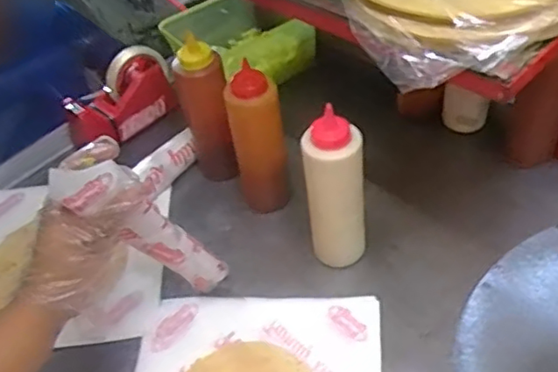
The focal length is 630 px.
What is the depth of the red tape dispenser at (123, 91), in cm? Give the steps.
Edges: (70, 137), (167, 65)
Real size ≈ 17.5 cm
Size in the image = sqrt((167 - 70)^2 + (137 - 65)^2) = 121 px
Distance from the camera = focal length * real size / size in the image = 630 * 17.5 / 121 = 91.1 cm
